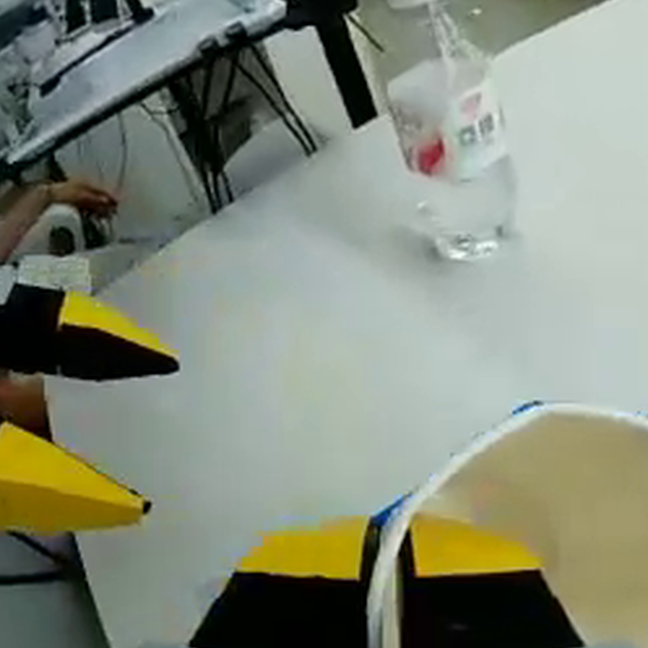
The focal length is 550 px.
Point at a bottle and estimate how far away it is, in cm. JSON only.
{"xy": [441, 102], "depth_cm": 26.2}
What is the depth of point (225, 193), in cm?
75.1
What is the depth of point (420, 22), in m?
0.25
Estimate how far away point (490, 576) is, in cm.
7.7
